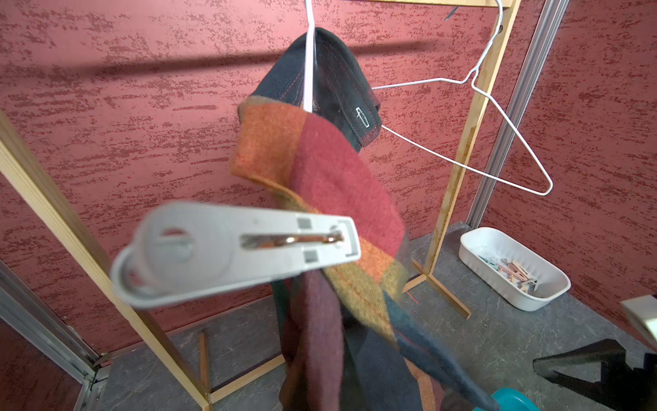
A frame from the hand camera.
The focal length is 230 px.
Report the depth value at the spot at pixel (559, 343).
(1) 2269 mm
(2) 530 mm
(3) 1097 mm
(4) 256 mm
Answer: 2
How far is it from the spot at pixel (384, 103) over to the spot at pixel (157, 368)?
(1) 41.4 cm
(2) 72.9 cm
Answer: 2
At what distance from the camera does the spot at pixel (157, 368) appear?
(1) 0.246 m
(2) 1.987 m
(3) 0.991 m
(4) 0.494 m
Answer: 4
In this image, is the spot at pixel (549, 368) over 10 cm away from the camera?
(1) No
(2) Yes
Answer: 2
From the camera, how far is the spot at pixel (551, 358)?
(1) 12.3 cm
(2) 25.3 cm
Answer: 2
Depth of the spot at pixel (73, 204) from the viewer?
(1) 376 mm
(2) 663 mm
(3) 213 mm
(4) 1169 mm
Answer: 1
